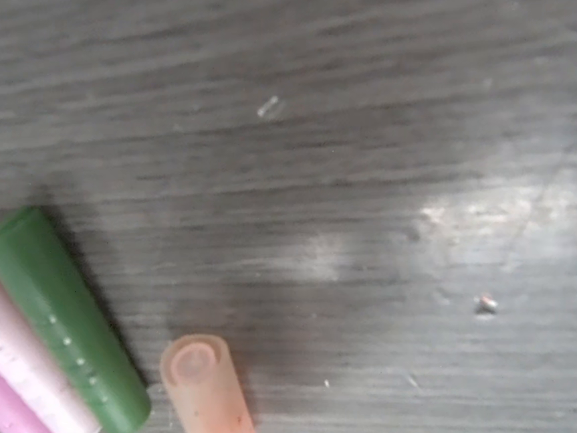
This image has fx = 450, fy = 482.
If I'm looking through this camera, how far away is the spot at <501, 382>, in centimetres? 9.7 centimetres from the camera.
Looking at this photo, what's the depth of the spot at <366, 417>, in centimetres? Roughly 11.0 centimetres.
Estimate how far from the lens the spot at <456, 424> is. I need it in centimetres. Close to 10.7 centimetres.
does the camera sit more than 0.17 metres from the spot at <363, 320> no
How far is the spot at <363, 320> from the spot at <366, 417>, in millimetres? It comes to 32 millimetres.
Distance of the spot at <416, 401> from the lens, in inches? Somewhere near 4.1 inches.
